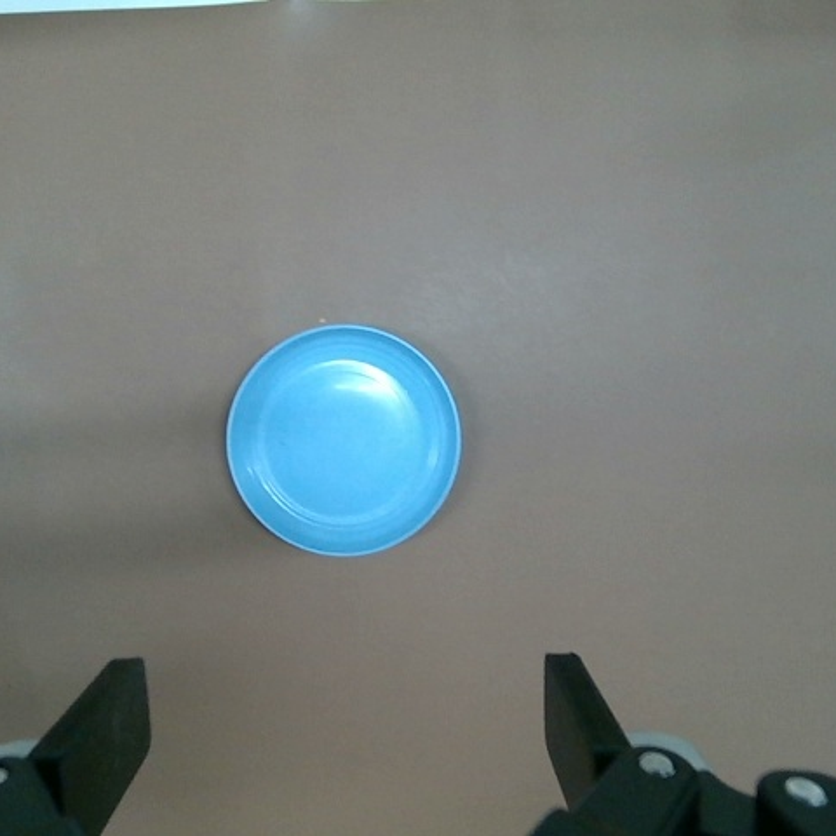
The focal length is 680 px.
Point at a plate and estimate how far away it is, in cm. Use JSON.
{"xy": [342, 418], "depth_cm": 58.3}
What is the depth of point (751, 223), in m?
0.596
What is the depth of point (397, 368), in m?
0.580
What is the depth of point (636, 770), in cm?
10.3
